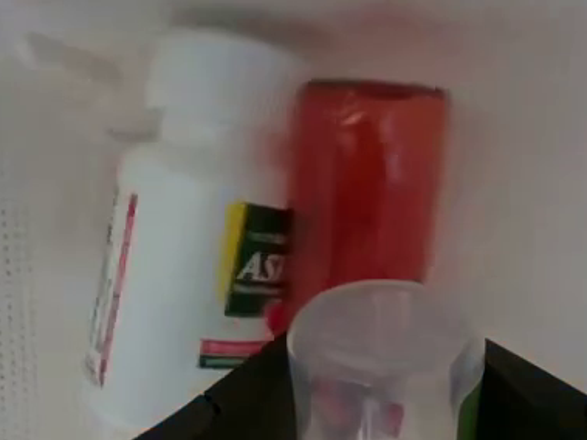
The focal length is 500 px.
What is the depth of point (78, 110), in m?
0.18
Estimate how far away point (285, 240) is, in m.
0.14
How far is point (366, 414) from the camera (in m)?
0.08
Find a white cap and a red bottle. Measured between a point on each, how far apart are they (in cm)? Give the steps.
White cap: pixel (240, 73), depth ≈ 14.3 cm
Red bottle: pixel (367, 129), depth ≈ 12.9 cm
Difference across the image ≈ 4.0 cm
Depth difference = 14.3 - 12.9 = 1.4 cm
Total distance = √(difference across the image² + depth difference²) = √(4.0² + 1.4²) = 4.2 cm
